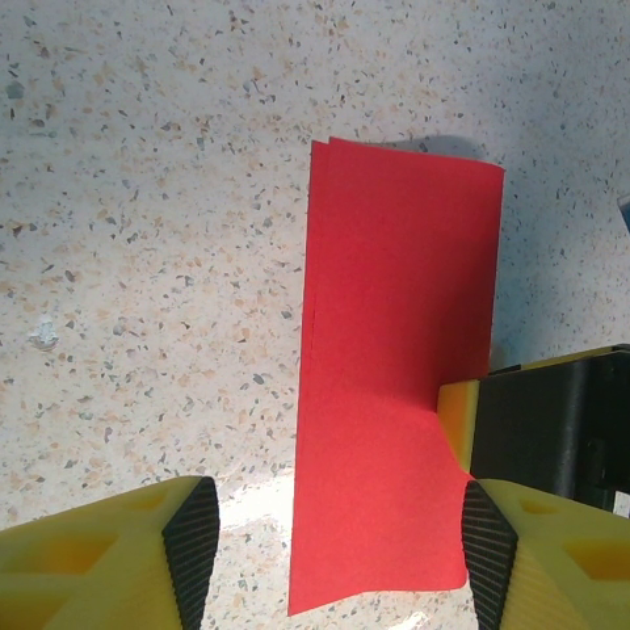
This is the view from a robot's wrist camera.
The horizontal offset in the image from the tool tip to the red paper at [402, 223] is 2.6 centimetres right.
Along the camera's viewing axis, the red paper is 22.1 centimetres out.
